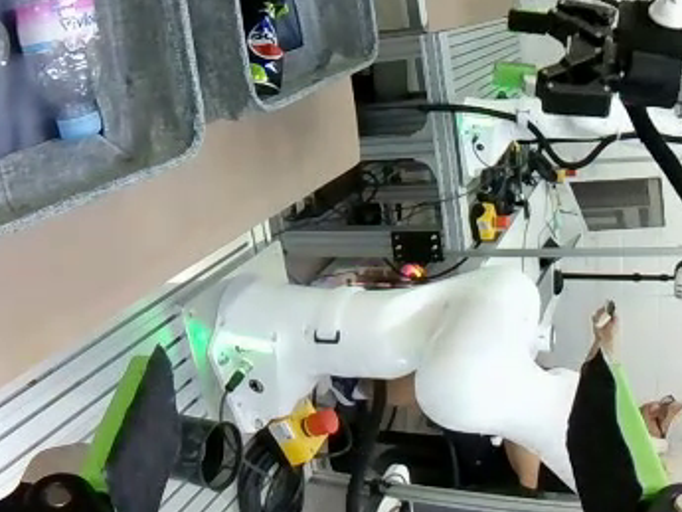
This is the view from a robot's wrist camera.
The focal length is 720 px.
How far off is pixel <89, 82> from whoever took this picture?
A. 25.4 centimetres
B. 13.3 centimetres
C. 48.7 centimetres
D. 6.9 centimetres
C.
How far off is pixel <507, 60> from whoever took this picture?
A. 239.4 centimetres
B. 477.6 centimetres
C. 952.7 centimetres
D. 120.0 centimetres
A.
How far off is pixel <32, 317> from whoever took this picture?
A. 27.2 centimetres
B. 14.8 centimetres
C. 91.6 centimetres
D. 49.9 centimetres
D.
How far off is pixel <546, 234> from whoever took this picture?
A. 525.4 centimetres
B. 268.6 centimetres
B.
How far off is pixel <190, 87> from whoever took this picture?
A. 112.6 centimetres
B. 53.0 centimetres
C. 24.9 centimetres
B.
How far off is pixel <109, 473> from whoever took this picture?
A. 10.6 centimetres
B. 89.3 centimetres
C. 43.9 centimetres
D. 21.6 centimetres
A.
